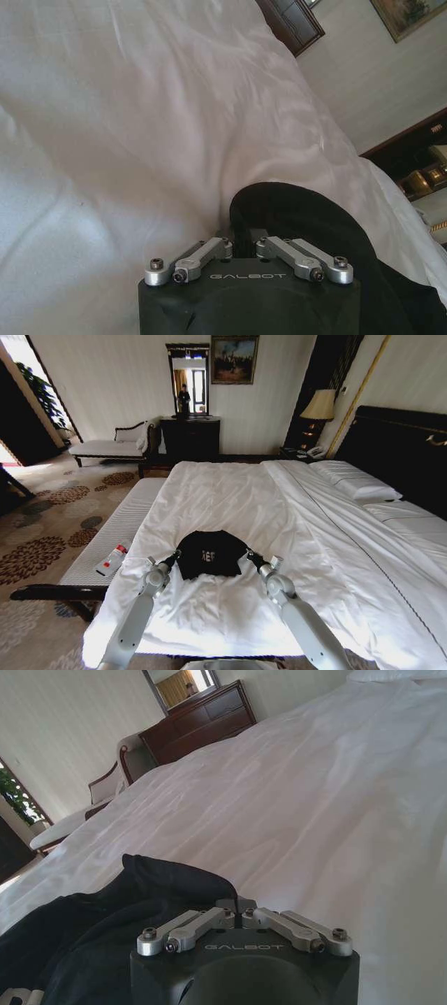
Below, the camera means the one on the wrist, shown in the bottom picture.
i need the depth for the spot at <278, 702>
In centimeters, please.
Roughly 301.0 centimeters

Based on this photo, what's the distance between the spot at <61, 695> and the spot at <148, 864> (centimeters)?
Roughly 375.5 centimeters

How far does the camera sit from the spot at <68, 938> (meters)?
Roughly 0.336 meters

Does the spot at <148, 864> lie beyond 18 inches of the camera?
No

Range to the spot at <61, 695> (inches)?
Roughly 126.0 inches

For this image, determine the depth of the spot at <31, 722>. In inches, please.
Roughly 132.8 inches

